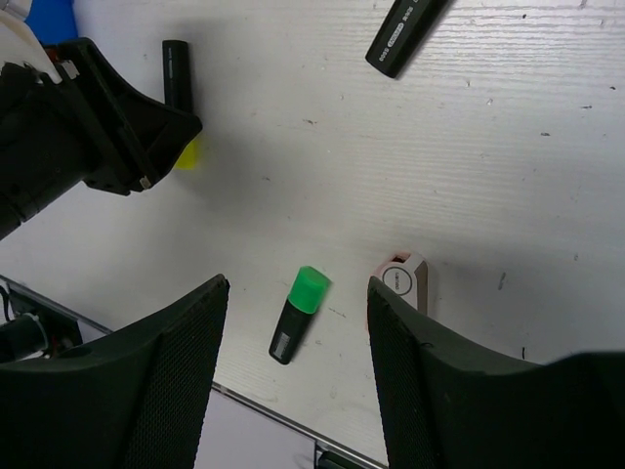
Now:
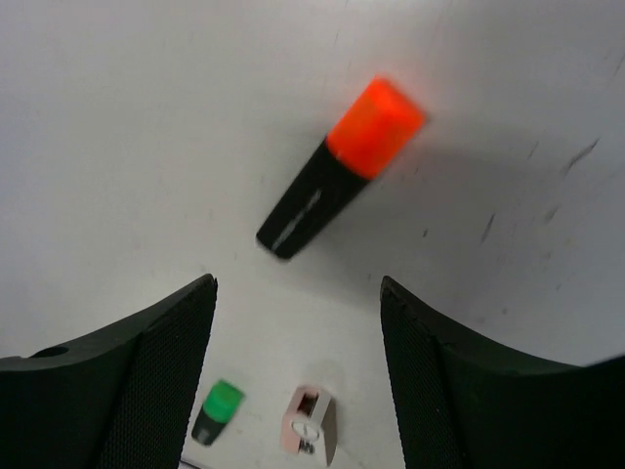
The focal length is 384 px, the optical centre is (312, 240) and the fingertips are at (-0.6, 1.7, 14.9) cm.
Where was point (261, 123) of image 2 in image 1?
out of view
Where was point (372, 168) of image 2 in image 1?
out of view
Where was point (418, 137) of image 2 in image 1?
out of view
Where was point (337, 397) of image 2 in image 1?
[428, 260]
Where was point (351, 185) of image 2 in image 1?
out of view
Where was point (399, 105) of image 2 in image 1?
out of view
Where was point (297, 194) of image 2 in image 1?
out of view
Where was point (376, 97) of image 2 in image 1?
out of view
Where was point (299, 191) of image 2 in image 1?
out of view
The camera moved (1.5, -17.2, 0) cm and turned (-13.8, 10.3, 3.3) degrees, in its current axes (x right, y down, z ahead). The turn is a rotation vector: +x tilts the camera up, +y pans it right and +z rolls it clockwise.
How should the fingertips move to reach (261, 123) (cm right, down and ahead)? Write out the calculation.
Same point in image 1: out of view, so can't triangulate
Depth by eye ≈ 18.2 cm
Right of the camera = (x - centre x) × depth / focal length = (261 - 312) × 18.2 / 384 = -2.4 cm
Down from the camera = (y - centre y) × depth / focal length = (123 - 240) × 18.2 / 384 = -5.5 cm
Offset = (right, down, depth) - fingertips = (-2.4, -5.5, 18.2) - (-0.6, 1.7, 14.9) = (-1.8, -7.2, 3.3) cm
Is that point where the fingertips would close? no
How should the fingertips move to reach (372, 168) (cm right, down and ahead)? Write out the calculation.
Same point in image 1: out of view, so can't triangulate
Depth by eye ≈ 16.2 cm
Right of the camera = (x - centre x) × depth / focal length = (372 - 312) × 16.2 / 384 = 2.5 cm
Down from the camera = (y - centre y) × depth / focal length = (168 - 240) × 16.2 / 384 = -3.0 cm
Offset = (right, down, depth) - fingertips = (2.5, -3.0, 16.2) - (-0.6, 1.7, 14.9) = (3.1, -4.7, 1.3) cm
Is that point where the fingertips would close? no
